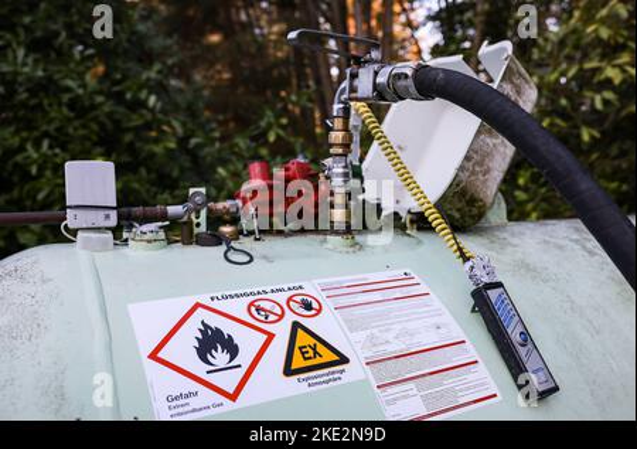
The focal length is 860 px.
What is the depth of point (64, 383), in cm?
112.7
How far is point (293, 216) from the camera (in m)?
1.575
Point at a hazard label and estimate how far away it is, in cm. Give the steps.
Location: (237, 350)
Opposite edges: (140, 356), (350, 344)
Size in pixels = sqrt((350 - 140)**2 + (356 - 344)**2) = 210 px
True size ~ 29.7 cm
Depth = focal length * true size / size in pixels = 860 * 29.7 / 210 = 121.6 cm
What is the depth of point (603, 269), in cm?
161.7
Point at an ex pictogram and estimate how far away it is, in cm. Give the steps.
Location: (310, 351)
Opposite edges: (288, 346), (348, 361)
Size in pixels = sqrt((348 - 288)**2 + (361 - 346)**2) = 62 px
True size ~ 9.2 cm
Depth = focal length * true size / size in pixels = 860 * 9.2 / 62 = 127.6 cm
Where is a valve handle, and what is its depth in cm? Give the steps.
Location: (322, 36)
Opposite edges: (288, 34), (380, 53)
Size in pixels = sqrt((380 - 288)**2 + (53 - 34)**2) = 94 px
True size ~ 15.8 cm
Depth = focal length * true size / size in pixels = 860 * 15.8 / 94 = 144.6 cm
